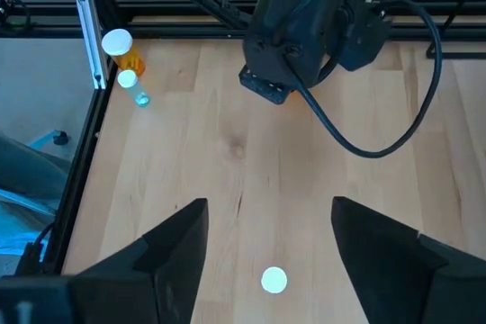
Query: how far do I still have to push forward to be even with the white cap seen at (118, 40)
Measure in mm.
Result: 375
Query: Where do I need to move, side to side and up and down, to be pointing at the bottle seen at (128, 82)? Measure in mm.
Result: 183 to the left, then 14 up
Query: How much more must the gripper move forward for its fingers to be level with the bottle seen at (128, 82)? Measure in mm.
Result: 332
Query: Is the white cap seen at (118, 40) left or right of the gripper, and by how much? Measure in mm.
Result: 207 to the left
